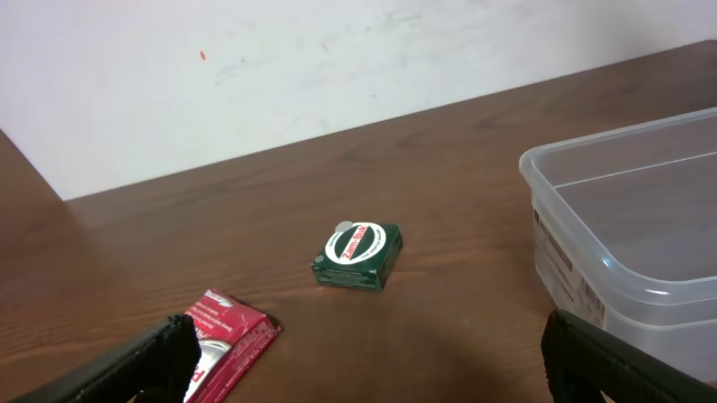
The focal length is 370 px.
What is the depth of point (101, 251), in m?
0.479
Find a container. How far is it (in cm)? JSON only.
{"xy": [623, 183], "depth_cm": 28.0}
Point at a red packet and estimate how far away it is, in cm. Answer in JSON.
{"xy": [235, 329], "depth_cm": 27.0}
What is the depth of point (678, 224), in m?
0.290
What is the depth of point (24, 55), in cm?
52.8
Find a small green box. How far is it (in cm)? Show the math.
Location: (352, 264)
Opposite edges: (322, 250), (396, 258)
Size in pixels = sqrt((396 - 322)^2 + (258 - 250)^2) = 74 px
Real size ≈ 6.6 cm
Depth = focal length * real size / size in pixels = 370 * 6.6 / 74 = 33.0 cm
